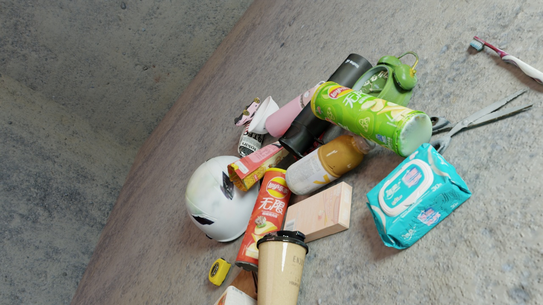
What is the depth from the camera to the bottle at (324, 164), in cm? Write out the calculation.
Edge pixels: (288, 188), (366, 139)
Real size across the view: about 17.3 cm
Size in pixels = sqrt((366 - 288)^2 + (188 - 139)^2) = 92 px
Focal length: about 390 px
Distance = focal length * real size / size in pixels = 390 * 17.3 / 92 = 73.3 cm
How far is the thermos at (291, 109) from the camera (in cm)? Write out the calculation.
Edge pixels: (321, 80), (276, 137)
Real size across the view: about 18.3 cm
Size in pixels = sqrt((321 - 276)^2 + (137 - 80)^2) = 73 px
Distance = focal length * real size / size in pixels = 390 * 18.3 / 73 = 97.8 cm
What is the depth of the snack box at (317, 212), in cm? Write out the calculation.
Edge pixels: (283, 229), (351, 198)
Real size across the view: about 13.8 cm
Size in pixels = sqrt((351 - 283)^2 + (229 - 198)^2) = 75 px
Distance = focal length * real size / size in pixels = 390 * 13.8 / 75 = 71.8 cm
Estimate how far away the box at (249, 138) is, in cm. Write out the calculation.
Edge pixels: (249, 123), (239, 155)
Real size across the view: about 10.2 cm
Size in pixels = sqrt((249 - 239)^2 + (155 - 123)^2) = 34 px
Distance = focal length * real size / size in pixels = 390 * 10.2 / 34 = 117.0 cm
